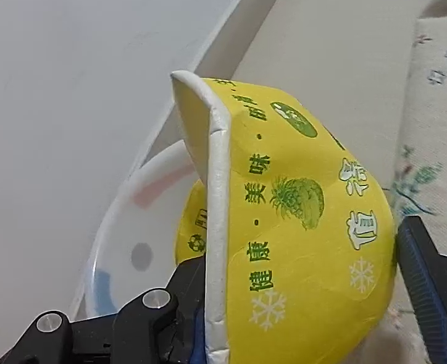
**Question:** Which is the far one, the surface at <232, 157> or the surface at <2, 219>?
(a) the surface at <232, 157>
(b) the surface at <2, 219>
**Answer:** b

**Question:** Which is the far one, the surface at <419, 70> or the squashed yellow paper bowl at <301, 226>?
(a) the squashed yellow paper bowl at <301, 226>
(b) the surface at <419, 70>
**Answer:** b

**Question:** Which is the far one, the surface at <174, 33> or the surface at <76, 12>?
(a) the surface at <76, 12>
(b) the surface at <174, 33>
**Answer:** b

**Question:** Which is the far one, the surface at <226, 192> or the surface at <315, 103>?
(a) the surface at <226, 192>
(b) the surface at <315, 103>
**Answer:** b

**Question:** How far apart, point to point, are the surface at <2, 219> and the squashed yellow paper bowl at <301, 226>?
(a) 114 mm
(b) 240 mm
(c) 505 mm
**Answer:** c

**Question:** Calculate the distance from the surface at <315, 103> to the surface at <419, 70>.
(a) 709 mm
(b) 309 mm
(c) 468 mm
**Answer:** c

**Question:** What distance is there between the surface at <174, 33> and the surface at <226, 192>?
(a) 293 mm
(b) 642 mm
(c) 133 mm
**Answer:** b

